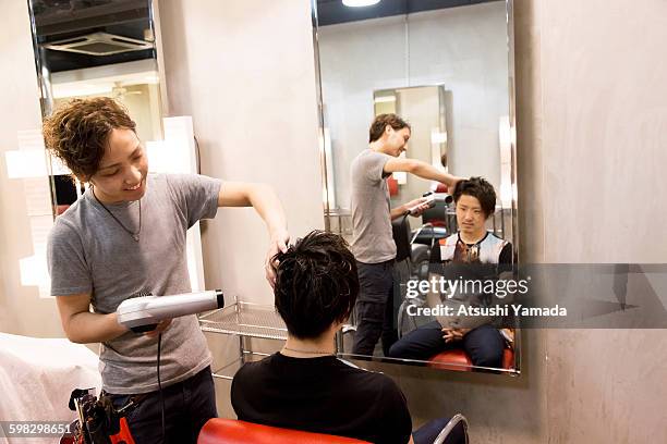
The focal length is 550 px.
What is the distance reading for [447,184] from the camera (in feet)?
5.66

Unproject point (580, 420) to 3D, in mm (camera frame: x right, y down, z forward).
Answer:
(755, 608, 1671)

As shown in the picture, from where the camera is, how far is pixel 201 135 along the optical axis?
2.09m

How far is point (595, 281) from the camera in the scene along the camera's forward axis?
1590mm

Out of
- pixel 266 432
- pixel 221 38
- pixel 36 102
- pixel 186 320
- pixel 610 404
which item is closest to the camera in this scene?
pixel 266 432

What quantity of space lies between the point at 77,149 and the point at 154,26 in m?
1.10

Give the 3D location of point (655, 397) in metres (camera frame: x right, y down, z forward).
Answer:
(0.93, 0.51, 1.57)

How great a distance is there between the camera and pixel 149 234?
49.6 inches

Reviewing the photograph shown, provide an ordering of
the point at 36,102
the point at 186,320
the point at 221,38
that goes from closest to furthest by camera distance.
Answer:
the point at 186,320, the point at 221,38, the point at 36,102

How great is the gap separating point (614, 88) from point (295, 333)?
1106 millimetres

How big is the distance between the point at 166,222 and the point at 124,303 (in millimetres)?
254

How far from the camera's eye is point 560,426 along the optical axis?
5.58 ft

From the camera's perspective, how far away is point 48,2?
7.22 ft

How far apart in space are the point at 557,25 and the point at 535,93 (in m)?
0.19

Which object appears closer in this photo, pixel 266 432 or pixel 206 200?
pixel 266 432

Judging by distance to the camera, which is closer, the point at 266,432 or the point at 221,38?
the point at 266,432

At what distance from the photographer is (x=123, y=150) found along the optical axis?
45.2 inches

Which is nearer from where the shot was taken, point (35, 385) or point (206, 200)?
point (206, 200)

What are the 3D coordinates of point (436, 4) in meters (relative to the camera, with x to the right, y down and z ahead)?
(0.31, -0.66, 1.67)

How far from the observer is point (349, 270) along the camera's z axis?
1093mm

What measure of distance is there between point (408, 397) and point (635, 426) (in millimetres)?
700

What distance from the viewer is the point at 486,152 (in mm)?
1653

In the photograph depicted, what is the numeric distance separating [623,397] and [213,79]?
1727 millimetres
